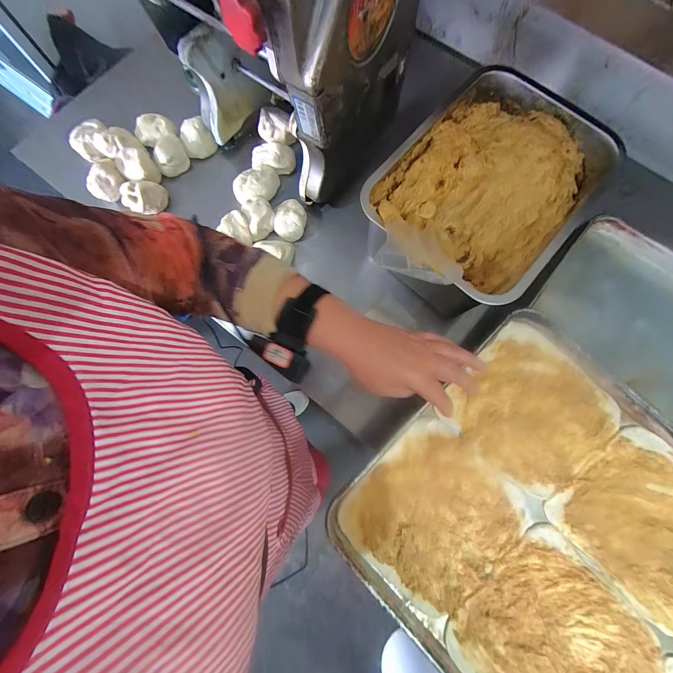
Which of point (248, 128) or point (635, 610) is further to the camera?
point (248, 128)

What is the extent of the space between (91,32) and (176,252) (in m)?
1.219

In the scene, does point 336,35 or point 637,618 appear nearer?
point 336,35

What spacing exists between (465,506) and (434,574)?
0.286 feet

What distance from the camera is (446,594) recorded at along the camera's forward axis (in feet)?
1.145

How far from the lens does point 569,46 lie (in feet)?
1.850

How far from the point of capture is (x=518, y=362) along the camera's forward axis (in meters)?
0.404

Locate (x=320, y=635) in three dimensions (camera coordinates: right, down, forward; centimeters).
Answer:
(-6.1, 113.8, 111.3)

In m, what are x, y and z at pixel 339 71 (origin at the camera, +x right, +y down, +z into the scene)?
(0.004, -0.287, 0.316)

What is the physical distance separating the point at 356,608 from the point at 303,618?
0.208 m

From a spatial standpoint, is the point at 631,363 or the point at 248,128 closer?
the point at 631,363

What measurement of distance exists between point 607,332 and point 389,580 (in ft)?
1.593

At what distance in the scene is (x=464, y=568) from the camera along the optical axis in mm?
355

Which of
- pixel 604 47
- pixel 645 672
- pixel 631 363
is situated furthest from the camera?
pixel 604 47

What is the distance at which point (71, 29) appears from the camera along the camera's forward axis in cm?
85.4

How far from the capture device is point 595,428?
1.269ft

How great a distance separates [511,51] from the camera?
0.636 m

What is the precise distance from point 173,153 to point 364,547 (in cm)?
71.9

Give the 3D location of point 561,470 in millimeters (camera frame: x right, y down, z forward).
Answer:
(290, 173, 376)

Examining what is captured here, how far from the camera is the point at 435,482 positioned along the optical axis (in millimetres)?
369

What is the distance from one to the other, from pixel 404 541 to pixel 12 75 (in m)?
1.993

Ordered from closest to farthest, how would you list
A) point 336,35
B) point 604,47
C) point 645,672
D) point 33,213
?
point 33,213 < point 336,35 < point 645,672 < point 604,47

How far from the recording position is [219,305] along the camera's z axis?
12.33 inches
